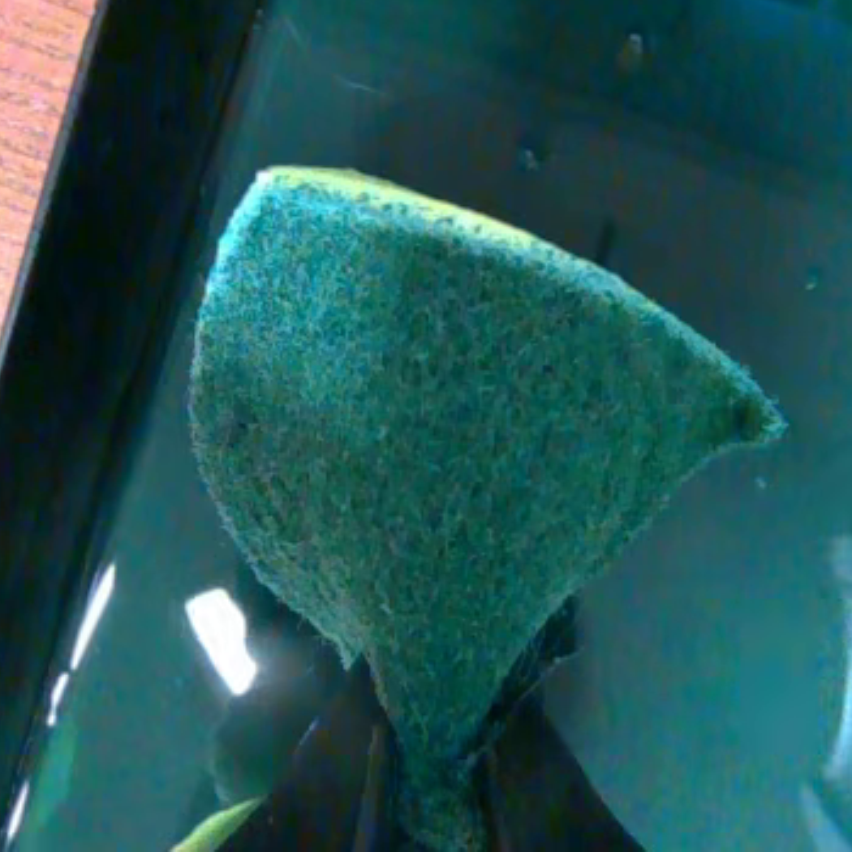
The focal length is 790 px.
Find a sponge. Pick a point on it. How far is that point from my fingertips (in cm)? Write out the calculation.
Where the fingertips would meet: at (427, 694), depth ~ 9.5 cm
Sponge: at (429, 441), depth ~ 8.2 cm
Ahead = object depth - fingertip depth = 8.2 - 9.5 = -1.3 cm
Right of the fingertips ~ 0.0 cm
Down from the fingertips ~ -3.1 cm
Distance = sqrt(ahead**2 + right**2 + down**2) = sqrt((-1.3)**2 + 0.0**2 + (-3.1)**2) = 3.4 cm
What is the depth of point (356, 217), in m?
0.082
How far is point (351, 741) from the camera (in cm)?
7.0
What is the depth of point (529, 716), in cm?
7.5
